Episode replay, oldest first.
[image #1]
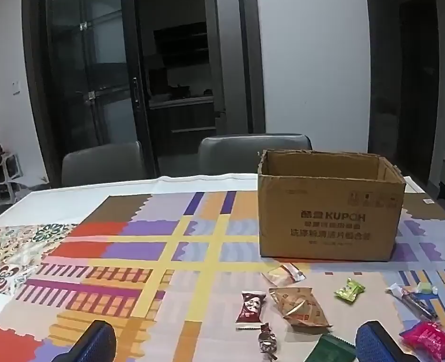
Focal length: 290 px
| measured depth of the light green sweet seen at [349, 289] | 37.3 centimeters |
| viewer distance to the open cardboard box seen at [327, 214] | 42.5 centimeters |
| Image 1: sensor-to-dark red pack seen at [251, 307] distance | 35.7 centimeters |
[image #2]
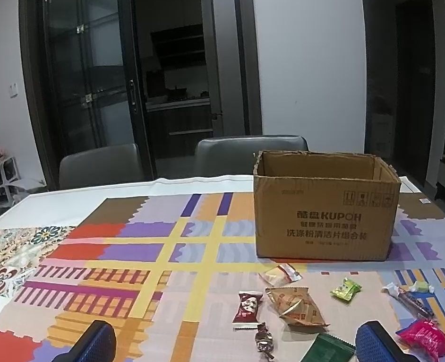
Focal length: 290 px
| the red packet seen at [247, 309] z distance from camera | 35.6 centimeters |
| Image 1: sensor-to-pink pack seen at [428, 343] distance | 24.0 centimeters |
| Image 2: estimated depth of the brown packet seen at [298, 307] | 32.3 centimeters |
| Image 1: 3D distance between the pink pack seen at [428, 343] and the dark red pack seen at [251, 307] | 24.2 centimeters |
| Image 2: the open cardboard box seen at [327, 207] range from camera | 42.5 centimeters |
